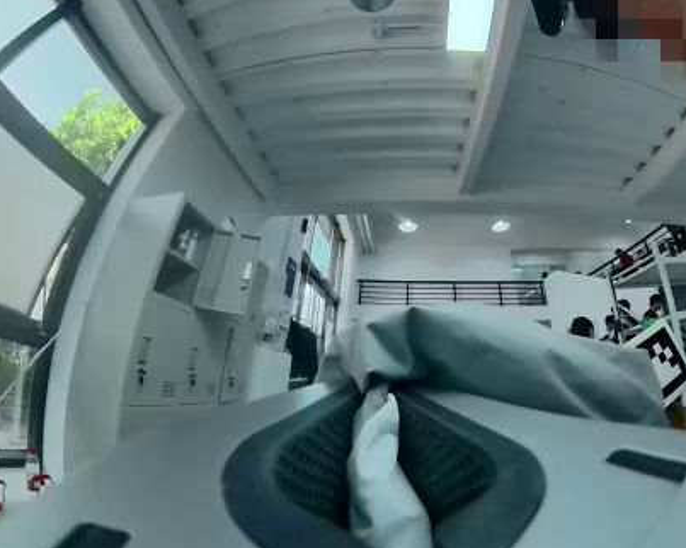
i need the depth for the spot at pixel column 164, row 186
Approximately 4.9 feet.
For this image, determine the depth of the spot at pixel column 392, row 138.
Roughly 6.9 feet from the viewpoint.
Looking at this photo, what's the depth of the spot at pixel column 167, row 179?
5.0 feet or so.
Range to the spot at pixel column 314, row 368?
The camera is 12.1 feet from the spot at pixel column 314, row 368.
